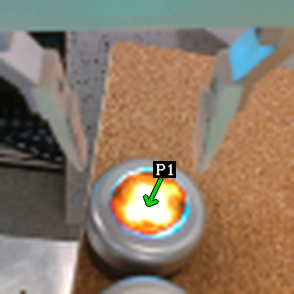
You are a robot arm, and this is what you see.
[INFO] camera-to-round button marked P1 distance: 20.1 cm
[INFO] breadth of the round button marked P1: 6.4 cm
